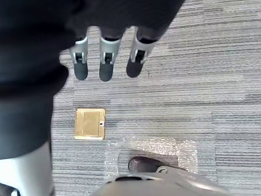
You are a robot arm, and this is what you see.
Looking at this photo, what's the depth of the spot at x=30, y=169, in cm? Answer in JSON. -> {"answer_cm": 5.8}
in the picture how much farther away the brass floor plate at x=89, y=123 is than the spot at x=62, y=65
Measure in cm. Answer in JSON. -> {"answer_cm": 54.3}
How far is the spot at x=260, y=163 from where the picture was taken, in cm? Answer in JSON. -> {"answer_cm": 58.3}
